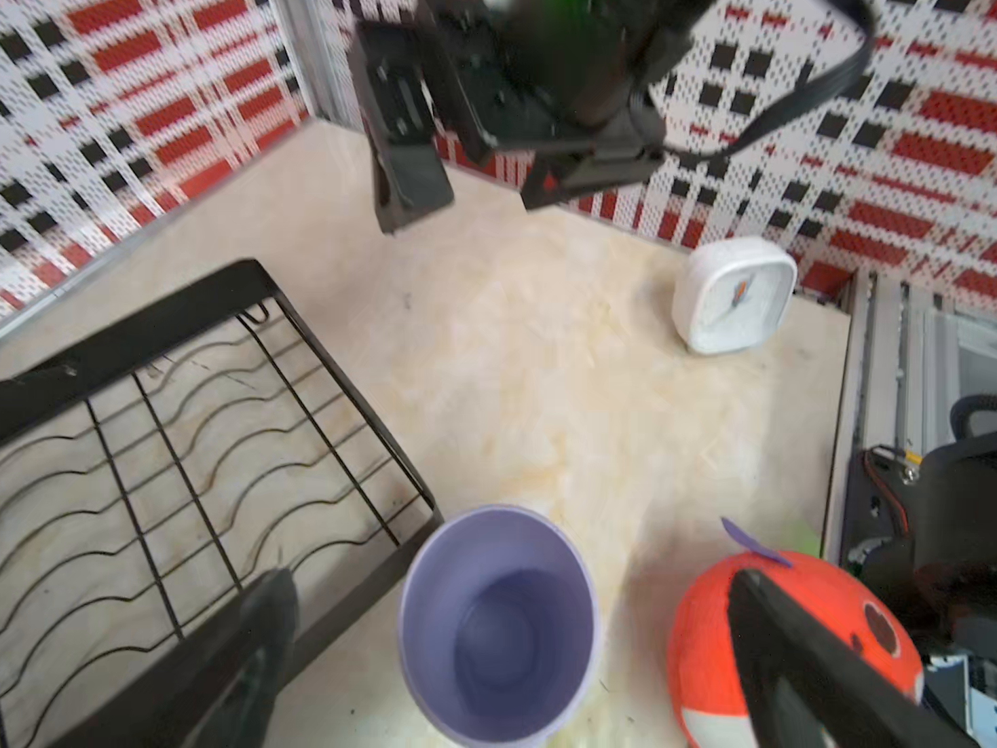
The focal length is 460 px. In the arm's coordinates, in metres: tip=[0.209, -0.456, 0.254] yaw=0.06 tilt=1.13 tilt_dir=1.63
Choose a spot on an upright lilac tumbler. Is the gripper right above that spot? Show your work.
Upright lilac tumbler: at (497, 632)
Spot straight below the gripper: (506, 678)
Error right in the image ≈ -0.006 m
Error up in the image ≈ 0.023 m
Image right, in the arm's axes = (cos(yaw), sin(yaw)) = (cos(0.06), sin(0.06)) = (0.998, 0.060)
Image up, in the arm's axes = (-sin(yaw), cos(yaw)) = (-0.060, 0.998)
Move = error right × image right + error up × image up = -0.006 × (0.998, 0.060) + 0.023 × (-0.060, 0.998) = (-0.007, 0.023) m
New position = tip + move = (0.209, -0.456) + (-0.007, 0.023) = (0.202, -0.433) m
Length of the move = √((-0.007)² + 0.023²) = 0.024 m
Lined up (within 0.02 m)? 0.024 ≥ 0.02, so no
